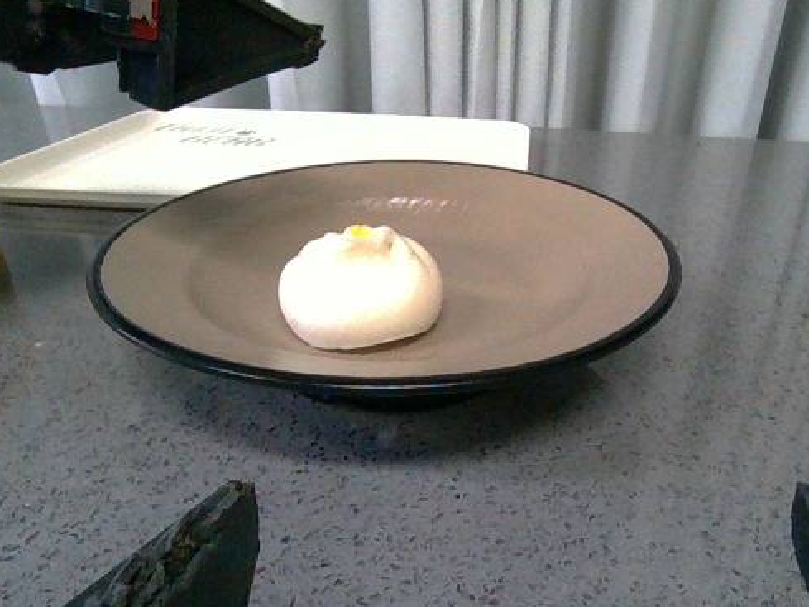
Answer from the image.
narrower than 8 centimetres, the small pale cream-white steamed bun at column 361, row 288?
yep

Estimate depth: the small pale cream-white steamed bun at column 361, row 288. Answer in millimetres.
218 millimetres

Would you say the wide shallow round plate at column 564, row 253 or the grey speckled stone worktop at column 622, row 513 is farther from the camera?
the wide shallow round plate

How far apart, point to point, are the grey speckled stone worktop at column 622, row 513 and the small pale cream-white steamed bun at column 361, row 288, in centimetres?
10.9 centimetres

